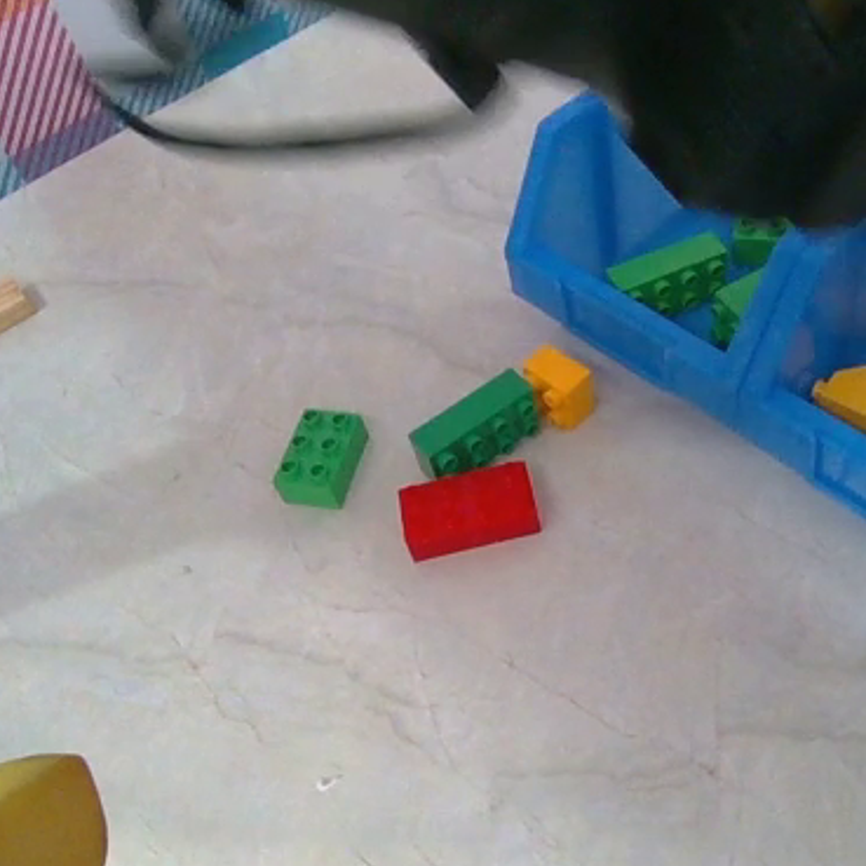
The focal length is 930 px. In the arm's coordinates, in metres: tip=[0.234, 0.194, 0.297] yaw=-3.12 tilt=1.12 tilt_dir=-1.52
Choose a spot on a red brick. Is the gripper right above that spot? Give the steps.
Red brick: pixel (468, 510)
Spot straight below the gripper: below the picture
Offset right in the picture ≈ -0.056 m
Offset up in the picture ≈ 0.217 m
Picture right, in the arm's axes = (cos(yaw), sin(yaw)) = (cos(-3.12), sin(-3.12)) = (-1.000, -0.022)
Picture up, in the arm's axes = (-sin(yaw), cos(yaw)) = (0.022, -1.000)
Move = offset right · picture right + offset up · picture up = -0.056 · (-1.000, -0.022) + 0.217 · (0.022, -1.000) = (0.061, -0.216) m
New position = tip + move = (0.234, 0.194) + (0.061, -0.216) = (0.295, -0.022) m
Length of the move = √(0.061² + (-0.216)²) = 0.224 m
Lined up (within 0.02 m)? 0.224 ≥ 0.02, so no
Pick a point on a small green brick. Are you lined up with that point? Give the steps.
Small green brick: pixel (322, 456)
Spot straight below the gripper: below the picture
Offset right in the picture ≈ -0.133 m
Offset up in the picture ≈ 0.255 m
Picture right, in the arm's axes = (cos(yaw), sin(yaw)) = (cos(-3.12), sin(-3.12)) = (-1.000, -0.022)
Picture up, in the arm's axes = (-sin(yaw), cos(yaw)) = (0.022, -1.000)
Move = offset right · picture right + offset up · picture up = -0.133 · (-1.000, -0.022) + 0.255 · (0.022, -1.000) = (0.139, -0.252) m
New position = tip + move = (0.234, 0.194) + (0.139, -0.252) = (0.373, -0.058) m
Length of the move = √(0.139² + (-0.252)²) = 0.288 m
Lined up (within 0.02 m)? 0.288 ≥ 0.02, so no
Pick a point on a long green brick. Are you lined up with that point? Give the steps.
Long green brick: pixel (479, 423)
Spot straight below the gripper: below the picture
Offset right in the picture ≈ -0.050 m
Offset up in the picture ≈ 0.258 m
Picture right, in the arm's axes = (cos(yaw), sin(yaw)) = (cos(-3.12), sin(-3.12)) = (-1.000, -0.022)
Picture up, in the arm's axes = (-sin(yaw), cos(yaw)) = (0.022, -1.000)
Move = offset right · picture right + offset up · picture up = -0.050 · (-1.000, -0.022) + 0.258 · (0.022, -1.000) = (0.056, -0.257) m
New position = tip + move = (0.234, 0.194) + (0.056, -0.257) = (0.290, -0.063) m
Length of the move = √(0.056² + (-0.257)²) = 0.263 m
Lined up (within 0.02 m)? 0.263 ≥ 0.02, so no
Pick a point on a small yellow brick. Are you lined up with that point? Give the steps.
Small yellow brick: pixel (557, 383)
Spot straight below the gripper: below the picture
Offset right in the picture ≈ -0.013 m
Offset up in the picture ≈ 0.280 m
Picture right, in the arm's axes = (cos(yaw), sin(yaw)) = (cos(-3.12), sin(-3.12)) = (-1.000, -0.022)
Picture up, in the arm's axes = (-sin(yaw), cos(yaw)) = (0.022, -1.000)
Move = offset right · picture right + offset up · picture up = -0.013 · (-1.000, -0.022) + 0.280 · (0.022, -1.000) = (0.019, -0.280) m
New position = tip + move = (0.234, 0.194) + (0.019, -0.280) = (0.253, -0.086) m
Length of the move = √(0.019² + (-0.280)²) = 0.281 m
Lined up (within 0.02 m)? 0.281 ≥ 0.02, so no
